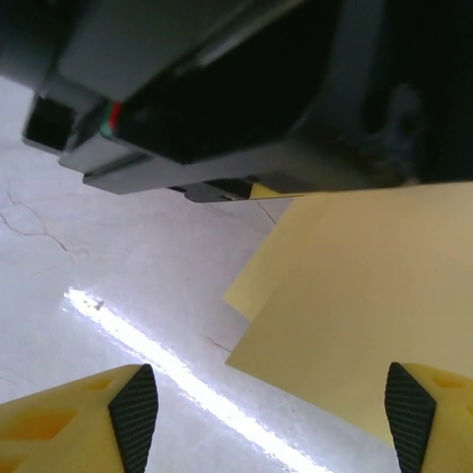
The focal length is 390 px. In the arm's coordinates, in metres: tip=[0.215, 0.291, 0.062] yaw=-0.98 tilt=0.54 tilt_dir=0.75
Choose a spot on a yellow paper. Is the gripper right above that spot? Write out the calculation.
Yellow paper: at (453, 276)
Spot straight below the gripper: (283, 342)
Error right in the picture ≈ 0.062 m
Error up in the picture ≈ 0.024 m
Picture right, in the arm's axes = (cos(yaw), sin(yaw)) = (cos(-0.98), sin(-0.98)) = (0.557, -0.830)
Picture up, in the arm's axes = (-sin(yaw), cos(yaw)) = (0.830, 0.557)
Move = error right × picture right + error up × picture up = 0.062 × (0.557, -0.830) + 0.024 × (0.830, 0.557) = (0.054, -0.038) m
New position = tip + move = (0.215, 0.291) + (0.054, -0.038) = (0.269, 0.253) m
Distance to move = √(0.054² + (-0.038)²) = 0.066 m
Lined up (within 0.02 m)? 0.066 ≥ 0.02, so no
